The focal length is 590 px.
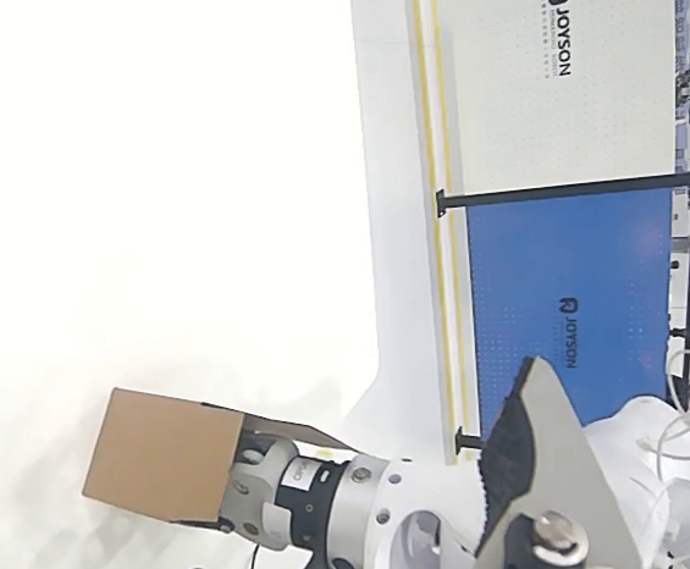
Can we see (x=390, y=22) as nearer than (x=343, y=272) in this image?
No

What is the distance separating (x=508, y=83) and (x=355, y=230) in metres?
2.579

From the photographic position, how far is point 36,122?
1.110 ft

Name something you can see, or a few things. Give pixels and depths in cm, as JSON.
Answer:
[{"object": "brown carton", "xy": [159, 460], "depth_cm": 35.9}]

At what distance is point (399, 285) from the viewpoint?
9.592 feet

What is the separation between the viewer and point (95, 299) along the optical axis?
38.6 cm

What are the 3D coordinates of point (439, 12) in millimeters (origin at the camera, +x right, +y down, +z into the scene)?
(458, -1355, 3168)

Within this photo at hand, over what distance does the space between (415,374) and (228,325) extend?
2653 millimetres

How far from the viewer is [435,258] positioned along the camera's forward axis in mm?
3423

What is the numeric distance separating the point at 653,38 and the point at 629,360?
1508 mm

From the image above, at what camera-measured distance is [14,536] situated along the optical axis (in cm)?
31.9

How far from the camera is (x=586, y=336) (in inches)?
129.63

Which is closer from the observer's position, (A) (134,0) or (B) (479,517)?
(B) (479,517)

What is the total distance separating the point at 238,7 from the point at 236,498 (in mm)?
439

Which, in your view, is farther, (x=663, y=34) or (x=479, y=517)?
(x=663, y=34)

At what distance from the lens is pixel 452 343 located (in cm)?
361.4

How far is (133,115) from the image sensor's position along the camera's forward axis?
0.421 m

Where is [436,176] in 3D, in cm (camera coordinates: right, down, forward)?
(48.6, -58.3, 340.6)
